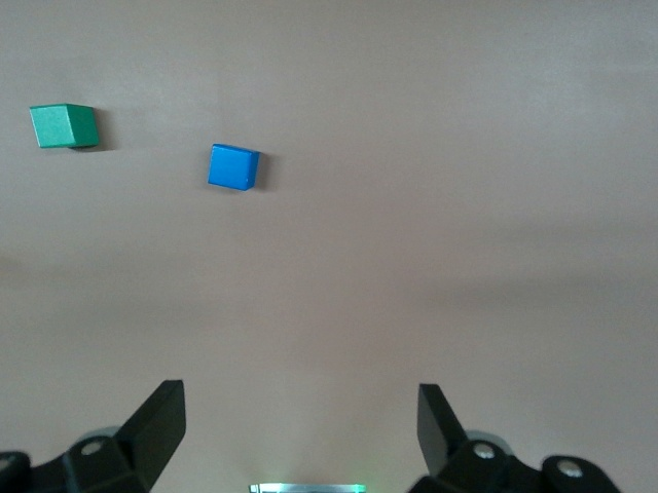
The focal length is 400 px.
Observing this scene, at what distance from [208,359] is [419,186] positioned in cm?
41.0

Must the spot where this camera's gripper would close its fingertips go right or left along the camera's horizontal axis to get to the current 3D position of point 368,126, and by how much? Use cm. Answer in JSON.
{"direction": "right", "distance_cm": 5.9}

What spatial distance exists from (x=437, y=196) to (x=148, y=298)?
17.50 inches

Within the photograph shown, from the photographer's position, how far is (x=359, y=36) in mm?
489

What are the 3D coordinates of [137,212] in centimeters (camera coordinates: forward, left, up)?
(56.0, 27.5, 5.1)

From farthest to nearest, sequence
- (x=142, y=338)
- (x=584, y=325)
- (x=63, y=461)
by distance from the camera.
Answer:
(x=142, y=338) > (x=584, y=325) > (x=63, y=461)

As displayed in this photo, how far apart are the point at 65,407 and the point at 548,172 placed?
81.9cm

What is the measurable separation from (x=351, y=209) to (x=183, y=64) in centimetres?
28.6

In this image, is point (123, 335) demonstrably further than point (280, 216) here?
Yes

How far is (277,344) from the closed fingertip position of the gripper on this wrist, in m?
0.45

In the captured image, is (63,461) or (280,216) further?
(280,216)

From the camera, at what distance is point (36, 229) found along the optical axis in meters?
0.57

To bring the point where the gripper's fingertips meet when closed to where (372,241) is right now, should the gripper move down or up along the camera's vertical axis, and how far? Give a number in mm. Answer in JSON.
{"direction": "up", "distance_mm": 68}

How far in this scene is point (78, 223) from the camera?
56.9cm

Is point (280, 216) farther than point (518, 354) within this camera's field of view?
No

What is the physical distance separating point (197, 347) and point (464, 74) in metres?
0.54

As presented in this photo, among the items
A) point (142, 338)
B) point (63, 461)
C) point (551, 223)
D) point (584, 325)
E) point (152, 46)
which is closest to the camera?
point (63, 461)

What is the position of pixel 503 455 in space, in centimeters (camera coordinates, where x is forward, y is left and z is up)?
(10.3, -4.5, -5.4)

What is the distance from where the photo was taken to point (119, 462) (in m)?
0.10

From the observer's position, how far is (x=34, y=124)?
0.49 m

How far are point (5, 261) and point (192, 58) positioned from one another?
41.5 centimetres

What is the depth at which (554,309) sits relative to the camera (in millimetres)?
566

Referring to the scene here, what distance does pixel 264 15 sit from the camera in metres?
0.49

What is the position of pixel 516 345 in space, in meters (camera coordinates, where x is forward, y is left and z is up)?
(0.584, -0.273, -0.144)

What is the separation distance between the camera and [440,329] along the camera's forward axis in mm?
583

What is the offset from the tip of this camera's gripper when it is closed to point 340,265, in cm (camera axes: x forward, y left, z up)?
(40.2, -2.4, 3.5)

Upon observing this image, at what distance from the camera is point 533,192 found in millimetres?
527
